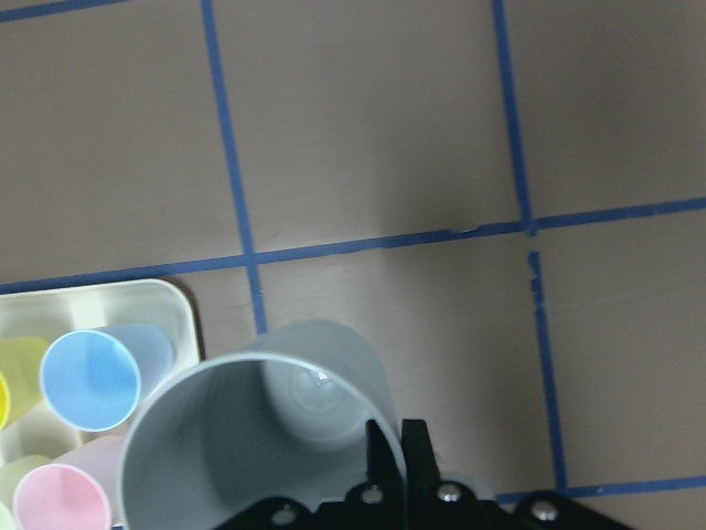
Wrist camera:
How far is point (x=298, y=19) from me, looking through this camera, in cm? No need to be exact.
Approx. 43 cm
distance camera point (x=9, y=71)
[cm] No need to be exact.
Approx. 44 cm
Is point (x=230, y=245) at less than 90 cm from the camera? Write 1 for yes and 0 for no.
1
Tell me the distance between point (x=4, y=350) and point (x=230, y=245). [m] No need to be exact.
Approx. 0.19 m
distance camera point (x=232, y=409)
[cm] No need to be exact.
Approx. 20 cm
